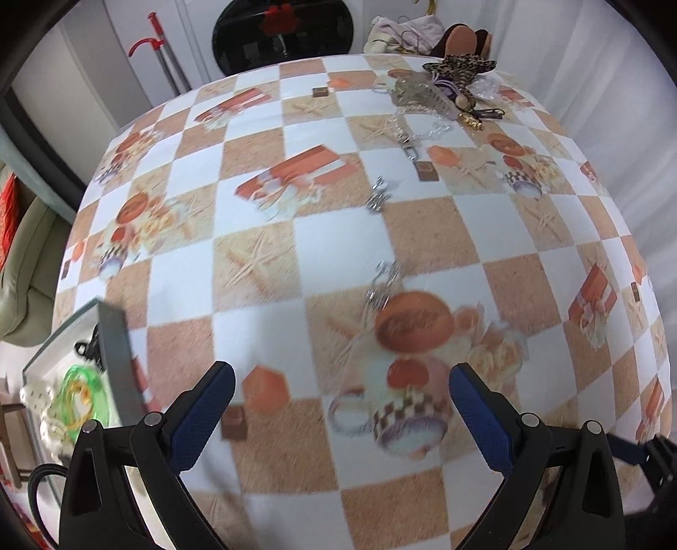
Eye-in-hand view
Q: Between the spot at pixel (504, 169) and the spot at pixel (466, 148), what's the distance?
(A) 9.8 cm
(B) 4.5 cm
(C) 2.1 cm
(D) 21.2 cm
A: B
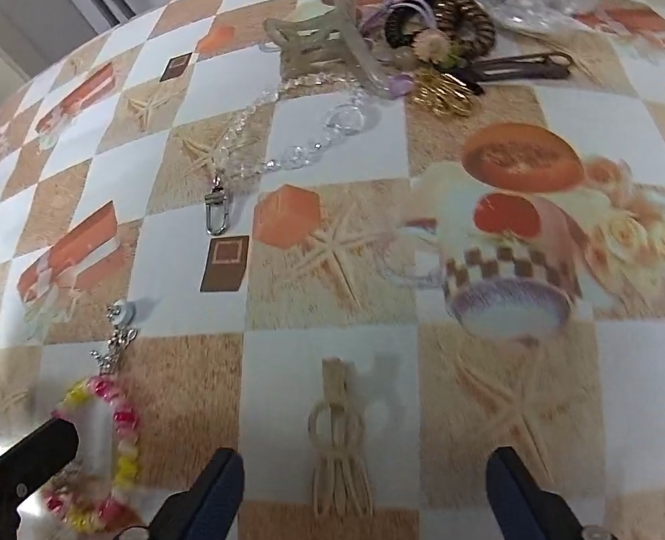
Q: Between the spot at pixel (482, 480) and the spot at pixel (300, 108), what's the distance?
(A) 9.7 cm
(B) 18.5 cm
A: B
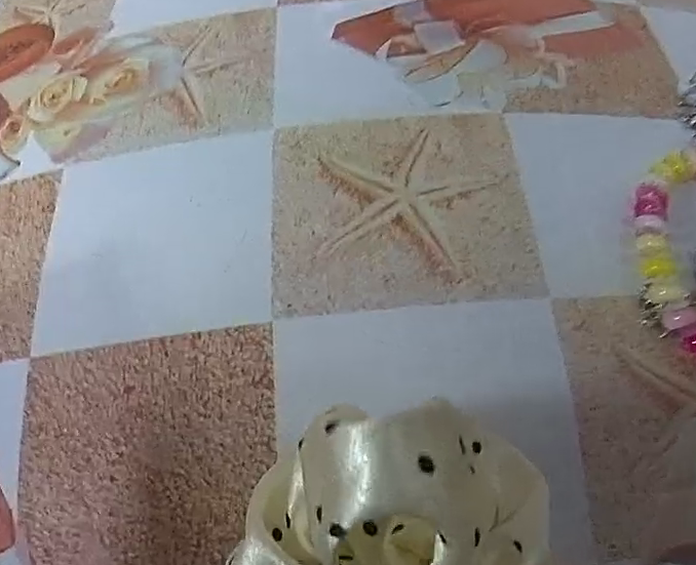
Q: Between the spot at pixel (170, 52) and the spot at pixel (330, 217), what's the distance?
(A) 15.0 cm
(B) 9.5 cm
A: B
